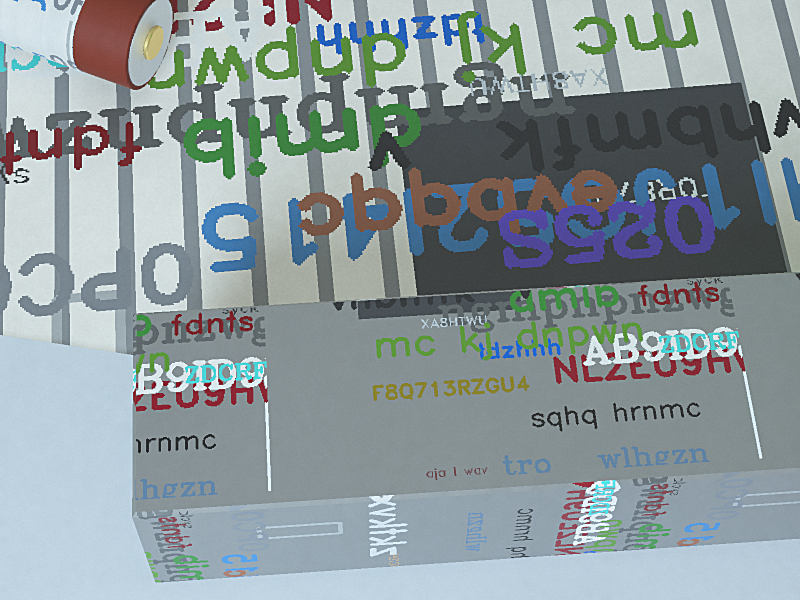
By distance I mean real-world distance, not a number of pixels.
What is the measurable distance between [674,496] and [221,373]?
0.321 ft

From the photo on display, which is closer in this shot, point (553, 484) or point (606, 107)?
point (553, 484)

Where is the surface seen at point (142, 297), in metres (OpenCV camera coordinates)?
(-0.062, -0.001, 0.412)

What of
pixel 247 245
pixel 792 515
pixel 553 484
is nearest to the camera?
pixel 553 484

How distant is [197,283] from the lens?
0.414 meters

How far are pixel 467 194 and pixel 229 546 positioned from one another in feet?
0.381

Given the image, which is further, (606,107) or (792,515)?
(606,107)

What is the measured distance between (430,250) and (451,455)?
83 mm

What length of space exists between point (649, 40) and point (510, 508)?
155mm

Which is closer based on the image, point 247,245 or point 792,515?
point 792,515

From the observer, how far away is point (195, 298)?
1.351ft

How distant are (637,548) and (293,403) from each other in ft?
0.281

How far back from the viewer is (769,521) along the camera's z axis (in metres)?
0.369

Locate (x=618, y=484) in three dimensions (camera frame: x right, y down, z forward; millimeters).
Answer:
(44, 37, 345)

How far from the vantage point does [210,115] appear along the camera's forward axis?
1.438ft

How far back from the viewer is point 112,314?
0.410 m

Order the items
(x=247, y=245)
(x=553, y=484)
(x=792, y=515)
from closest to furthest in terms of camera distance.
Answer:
(x=553, y=484), (x=792, y=515), (x=247, y=245)

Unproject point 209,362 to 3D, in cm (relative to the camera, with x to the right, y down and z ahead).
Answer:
(-4.0, 1.3, 35.8)

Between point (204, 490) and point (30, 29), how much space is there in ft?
0.481

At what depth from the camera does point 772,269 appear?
0.416m

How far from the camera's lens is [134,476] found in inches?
13.62

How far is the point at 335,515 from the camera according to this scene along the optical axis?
0.349 metres

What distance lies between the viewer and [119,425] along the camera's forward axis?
0.395m
